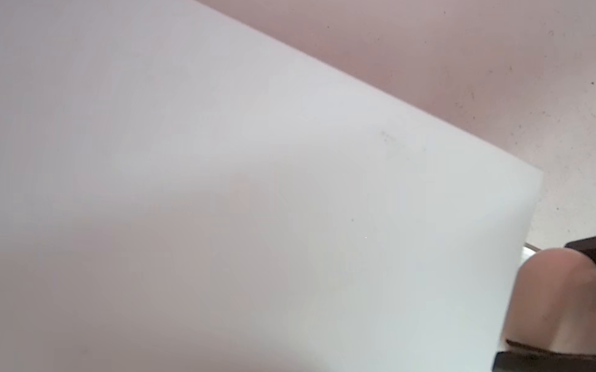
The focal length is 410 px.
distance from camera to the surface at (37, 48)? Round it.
About 12 cm from the camera.
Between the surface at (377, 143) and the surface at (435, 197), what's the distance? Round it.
I'd say 2 cm.
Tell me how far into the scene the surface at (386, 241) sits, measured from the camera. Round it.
Roughly 11 cm from the viewpoint.
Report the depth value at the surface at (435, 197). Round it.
Estimated at 11 cm.
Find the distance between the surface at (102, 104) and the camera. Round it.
Maybe 12 cm.
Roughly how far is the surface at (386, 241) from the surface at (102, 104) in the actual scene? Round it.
Approximately 8 cm.
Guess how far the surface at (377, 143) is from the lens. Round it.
I'd estimate 12 cm.
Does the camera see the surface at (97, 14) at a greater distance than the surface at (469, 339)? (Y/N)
Y
